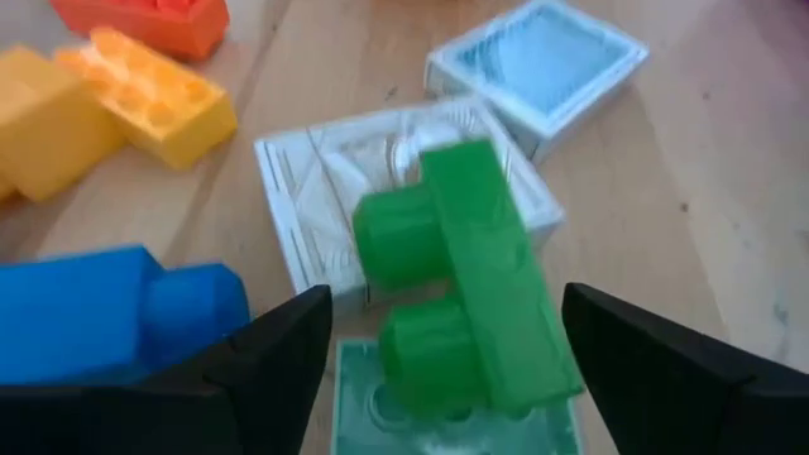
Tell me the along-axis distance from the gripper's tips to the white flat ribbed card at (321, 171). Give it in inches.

1.5in.

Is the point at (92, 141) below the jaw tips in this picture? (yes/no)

No.

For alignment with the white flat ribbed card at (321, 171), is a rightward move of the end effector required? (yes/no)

No.

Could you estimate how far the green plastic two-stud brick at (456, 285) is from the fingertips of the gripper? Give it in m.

0.019m.

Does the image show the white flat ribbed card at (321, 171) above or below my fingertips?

Above.

